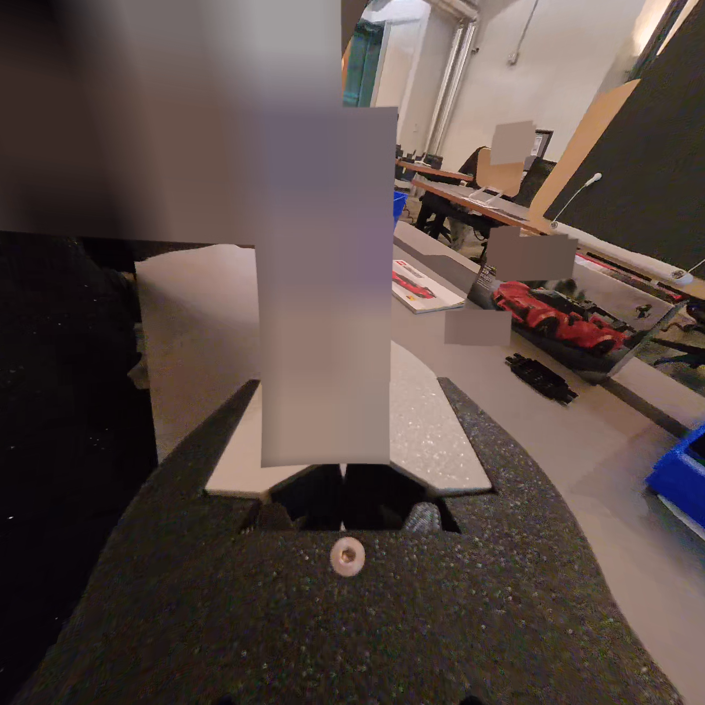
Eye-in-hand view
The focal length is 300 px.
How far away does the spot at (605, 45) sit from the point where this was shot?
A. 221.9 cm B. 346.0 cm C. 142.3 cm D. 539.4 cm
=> B
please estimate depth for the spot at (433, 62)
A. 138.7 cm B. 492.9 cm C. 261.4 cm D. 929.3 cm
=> B
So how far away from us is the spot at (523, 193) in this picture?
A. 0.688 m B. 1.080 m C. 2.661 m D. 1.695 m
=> C
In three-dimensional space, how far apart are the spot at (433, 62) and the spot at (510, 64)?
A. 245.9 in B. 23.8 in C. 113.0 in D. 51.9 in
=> D
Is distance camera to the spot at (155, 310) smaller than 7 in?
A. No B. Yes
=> A
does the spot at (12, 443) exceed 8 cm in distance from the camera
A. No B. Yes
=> B
